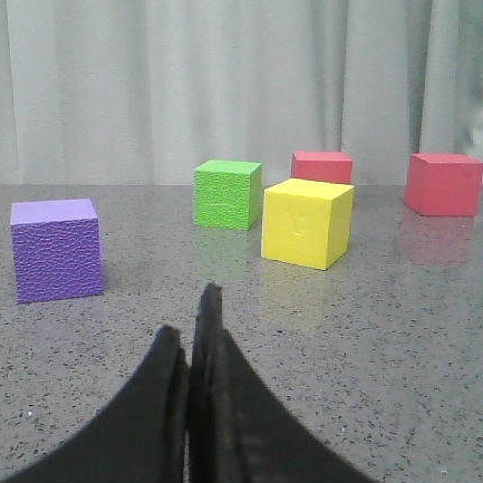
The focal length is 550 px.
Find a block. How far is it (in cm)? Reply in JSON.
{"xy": [54, 233], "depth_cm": 38.2}
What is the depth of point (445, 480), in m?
0.233
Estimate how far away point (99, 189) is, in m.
0.728
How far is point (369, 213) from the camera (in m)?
0.628
